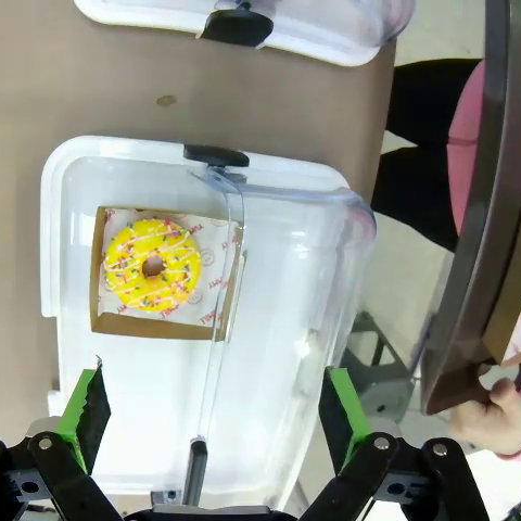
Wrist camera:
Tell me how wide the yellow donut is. ~3.5 inches
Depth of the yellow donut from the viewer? ~14.5 inches
